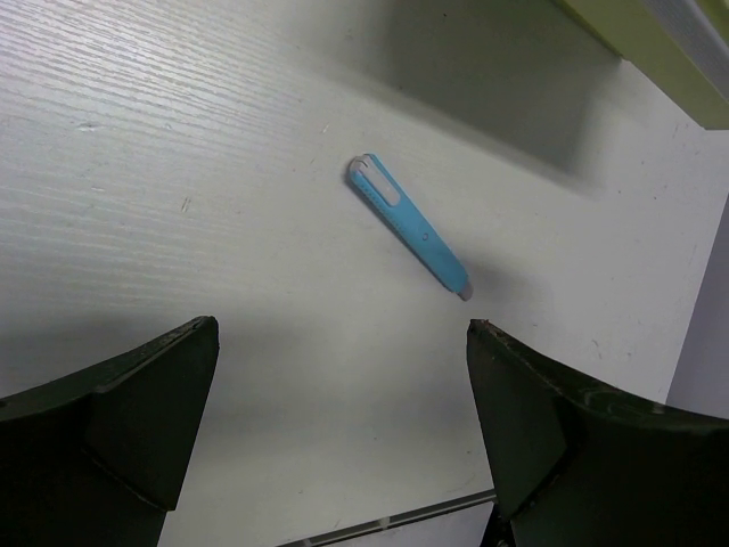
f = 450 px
open gripper how much for the blue pen at pixel 408,227? In millimeters, please. Tell me briefly. 19 millimeters
In terms of distance to the camera, which is greater: the chest at pixel 638,46 or the blue pen at pixel 408,227? Tell me briefly. The blue pen, by depth.
